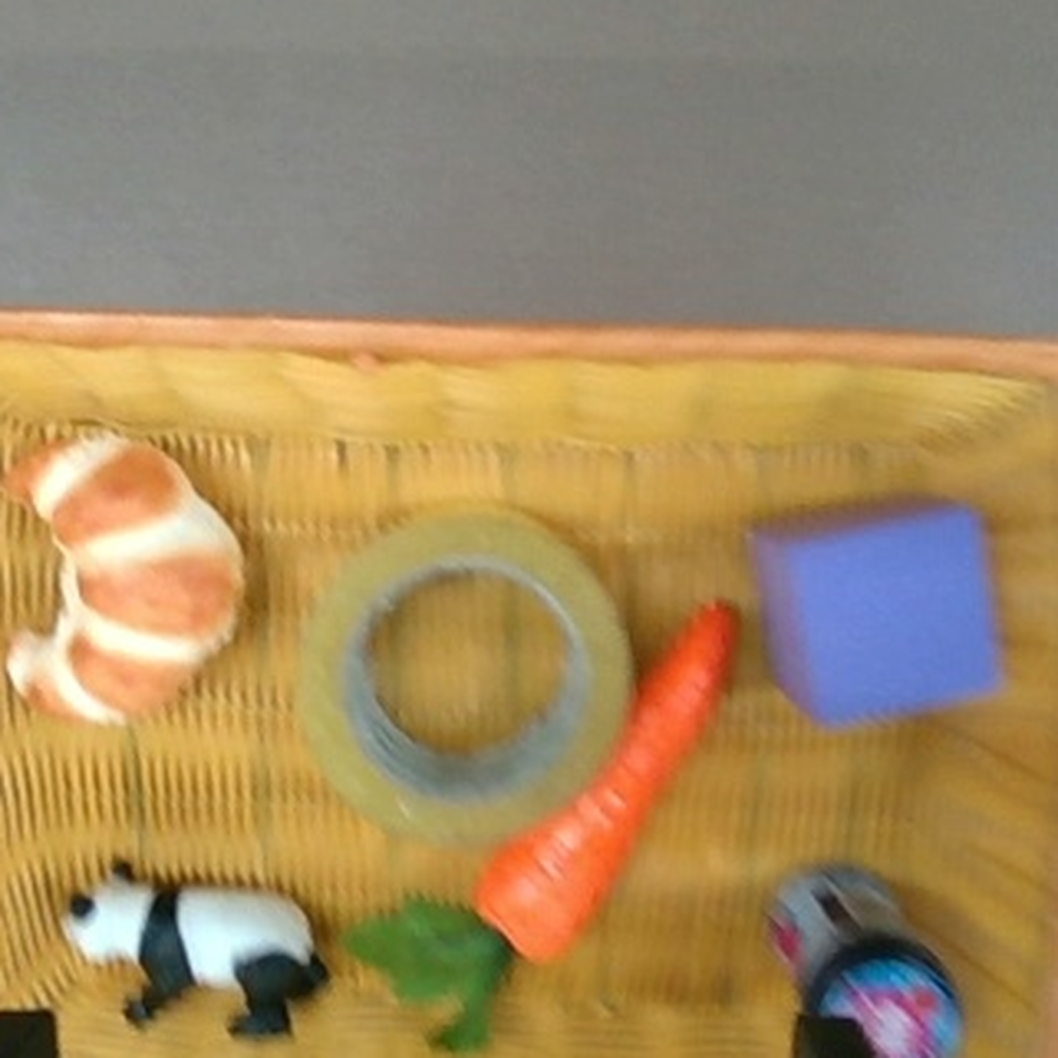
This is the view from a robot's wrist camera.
Query: Return the name of the smaller real object: the yellow-orange woven tray near <644, 440> or the tape.
Result: The tape
Query: Across the image, toward the croissant, which way does the yellow-orange woven tray near <644, 440> need to go? Left or right?
Result: Left
Query: From the viewpoint of the camera, is the croissant to the right or left of the tape?
Result: Left
Query: With respect to the image's vertical axis, is the yellow-orange woven tray near <644, 440> displaced down or up from the tape?
Result: Up
